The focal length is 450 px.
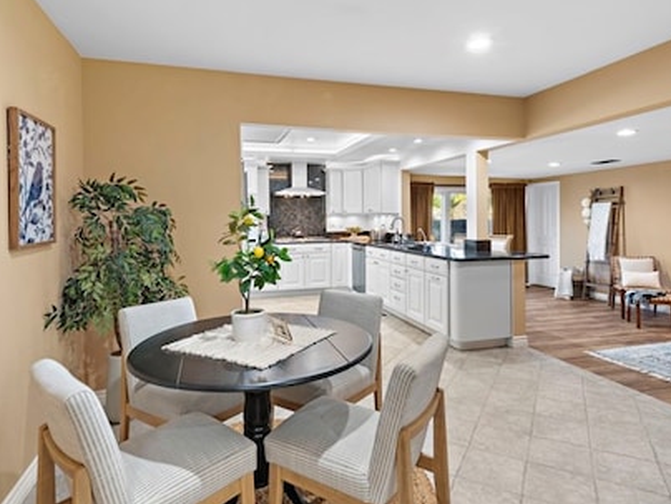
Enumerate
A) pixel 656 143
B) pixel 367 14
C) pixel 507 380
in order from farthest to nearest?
pixel 656 143 → pixel 507 380 → pixel 367 14

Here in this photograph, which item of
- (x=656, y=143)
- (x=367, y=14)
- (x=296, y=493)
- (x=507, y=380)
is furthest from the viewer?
(x=656, y=143)

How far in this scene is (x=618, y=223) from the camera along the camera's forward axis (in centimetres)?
760

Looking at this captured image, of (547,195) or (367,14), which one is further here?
(547,195)

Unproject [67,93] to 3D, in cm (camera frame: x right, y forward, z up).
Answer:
(-173, 286, 102)

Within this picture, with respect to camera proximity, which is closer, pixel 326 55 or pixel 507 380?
pixel 326 55

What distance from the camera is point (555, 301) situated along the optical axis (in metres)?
7.66

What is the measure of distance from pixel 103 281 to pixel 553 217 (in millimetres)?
8653

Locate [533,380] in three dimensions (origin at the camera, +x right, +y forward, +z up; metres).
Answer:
(1.62, 3.80, -1.03)

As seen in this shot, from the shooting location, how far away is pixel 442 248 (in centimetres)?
572

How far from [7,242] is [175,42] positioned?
1622 mm

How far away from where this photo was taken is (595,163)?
723cm

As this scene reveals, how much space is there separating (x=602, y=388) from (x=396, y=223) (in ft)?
14.5

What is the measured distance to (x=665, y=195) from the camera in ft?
22.6

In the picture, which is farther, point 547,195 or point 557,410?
point 547,195

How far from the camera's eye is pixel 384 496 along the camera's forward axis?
4.96 feet

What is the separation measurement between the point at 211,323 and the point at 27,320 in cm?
89

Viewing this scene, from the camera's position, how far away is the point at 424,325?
520 centimetres

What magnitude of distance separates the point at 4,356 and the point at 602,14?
349cm

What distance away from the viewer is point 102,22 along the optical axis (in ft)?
8.43

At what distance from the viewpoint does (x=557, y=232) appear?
9015 mm

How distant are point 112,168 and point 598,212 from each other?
7.71 metres

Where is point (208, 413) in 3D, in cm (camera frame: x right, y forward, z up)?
(-59, 218, -74)
